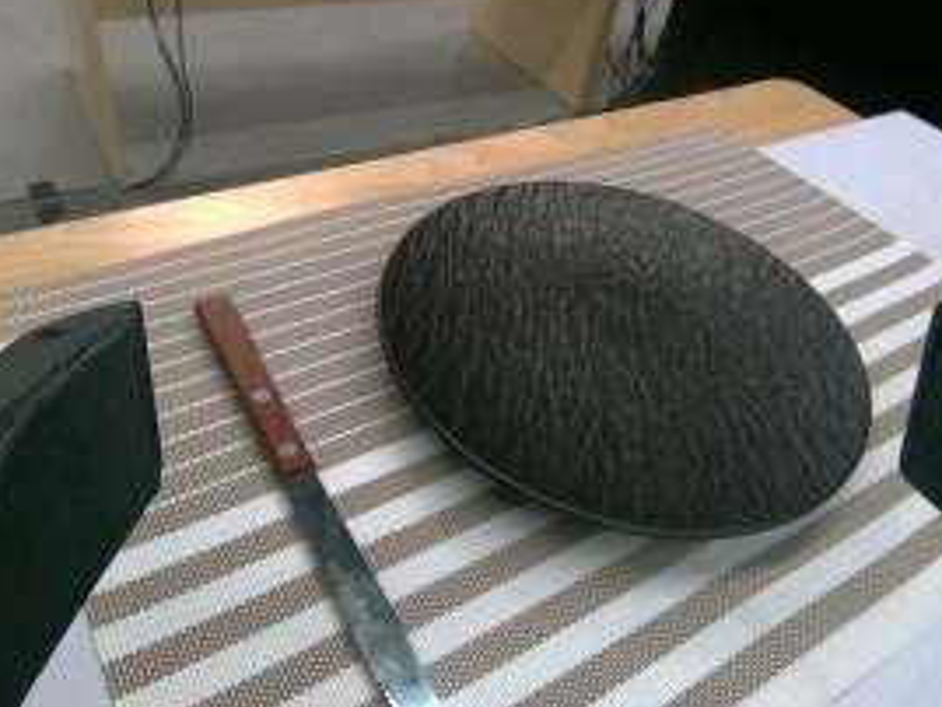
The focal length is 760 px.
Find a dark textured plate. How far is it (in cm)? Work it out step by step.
Position in the image: (625, 351)
Edge pixels: (386, 262), (860, 452)
Apparent span = √((860 − 386)² + (452 − 262)²) = 511 px
Real span ≈ 20.2 cm
Distance from the camera = focal length × real span ÷ apparent span = 760 × 20.2 ÷ 511 = 30.0 cm
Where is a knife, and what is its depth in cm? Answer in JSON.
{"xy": [313, 509], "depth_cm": 26.0}
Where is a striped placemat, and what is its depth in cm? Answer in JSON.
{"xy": [688, 596], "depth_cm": 25.7}
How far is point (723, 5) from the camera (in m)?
1.413
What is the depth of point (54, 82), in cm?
181.1
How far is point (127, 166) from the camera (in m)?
1.545
